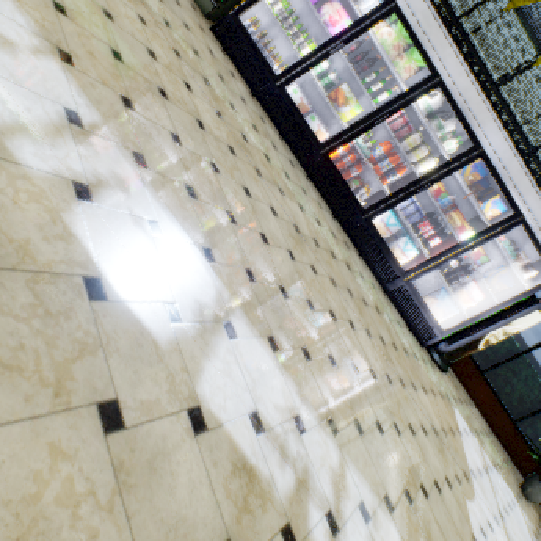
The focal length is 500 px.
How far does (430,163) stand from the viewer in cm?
621

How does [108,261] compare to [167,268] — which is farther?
[167,268]

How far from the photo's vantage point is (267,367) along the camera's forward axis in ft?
8.94

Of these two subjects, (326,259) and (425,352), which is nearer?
(326,259)

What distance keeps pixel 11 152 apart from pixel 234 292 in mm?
1393

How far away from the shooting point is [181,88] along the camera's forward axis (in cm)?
370

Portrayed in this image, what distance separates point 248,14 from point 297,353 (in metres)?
4.93

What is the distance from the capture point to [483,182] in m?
6.63

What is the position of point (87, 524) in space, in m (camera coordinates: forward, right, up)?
(1.40, -0.47, -0.63)

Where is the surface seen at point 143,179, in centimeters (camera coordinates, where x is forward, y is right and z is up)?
(250, -64, 47)

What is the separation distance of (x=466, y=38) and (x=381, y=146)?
187 cm

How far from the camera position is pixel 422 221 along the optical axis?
6.87 metres

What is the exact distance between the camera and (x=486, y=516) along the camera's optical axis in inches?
213

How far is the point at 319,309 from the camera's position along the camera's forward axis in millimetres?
3989

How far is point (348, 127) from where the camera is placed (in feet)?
19.8

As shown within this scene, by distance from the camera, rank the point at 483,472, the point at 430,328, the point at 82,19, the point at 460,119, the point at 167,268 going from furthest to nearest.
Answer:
the point at 430,328, the point at 483,472, the point at 460,119, the point at 82,19, the point at 167,268

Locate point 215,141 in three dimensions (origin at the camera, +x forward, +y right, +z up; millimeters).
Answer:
(3796, -429, 1017)

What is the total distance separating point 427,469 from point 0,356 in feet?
12.6

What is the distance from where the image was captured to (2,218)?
1.57 metres

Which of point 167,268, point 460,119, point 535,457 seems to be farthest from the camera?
point 535,457

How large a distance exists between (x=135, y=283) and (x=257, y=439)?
34.2 inches

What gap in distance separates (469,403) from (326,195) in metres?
4.34
